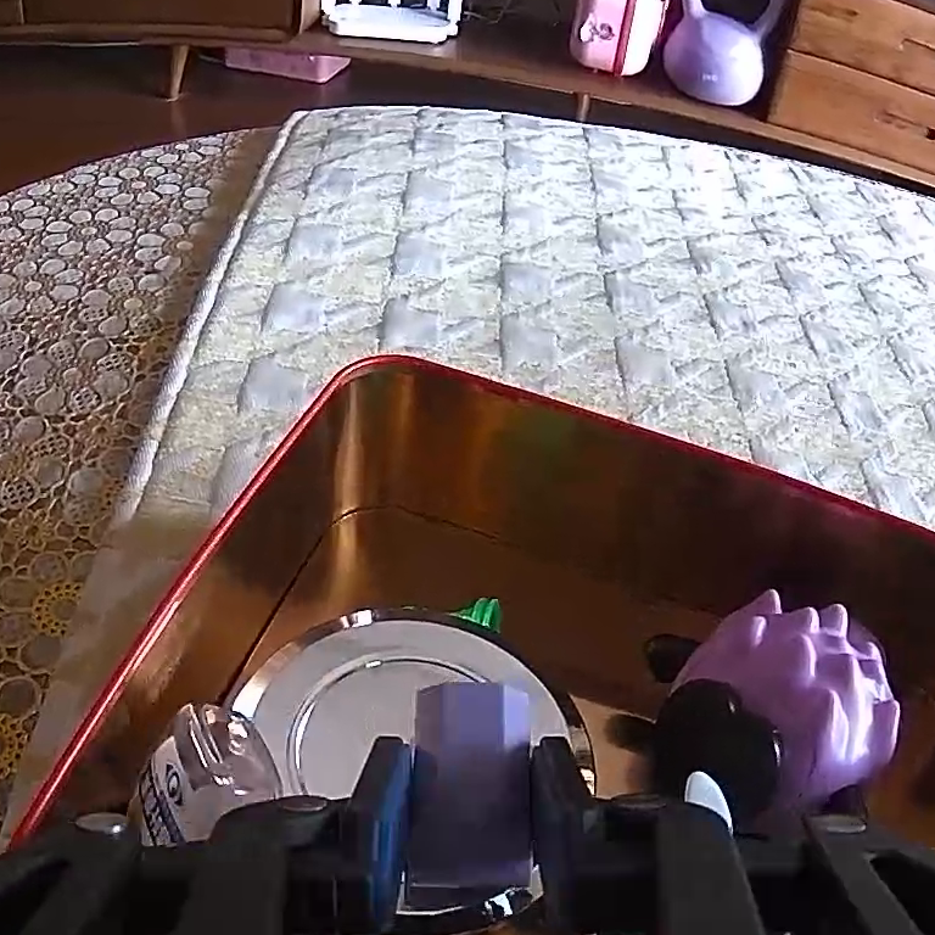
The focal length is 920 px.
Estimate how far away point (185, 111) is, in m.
1.52
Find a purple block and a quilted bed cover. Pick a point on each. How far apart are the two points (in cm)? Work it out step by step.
Purple block: at (475, 728), depth ~ 15.4 cm
Quilted bed cover: at (928, 359), depth ~ 36.1 cm
Offset in the image plane ~ 23.1 cm
Depth offset = 36.1 - 15.4 = 20.7 cm
Total distance = sqrt(offset in the image plane**2 + depth offset**2) = sqrt(23.1**2 + 20.7**2) = 31.0 cm
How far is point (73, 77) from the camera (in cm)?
161.3
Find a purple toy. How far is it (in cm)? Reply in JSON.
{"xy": [806, 667], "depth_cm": 17.5}
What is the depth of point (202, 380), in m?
0.29
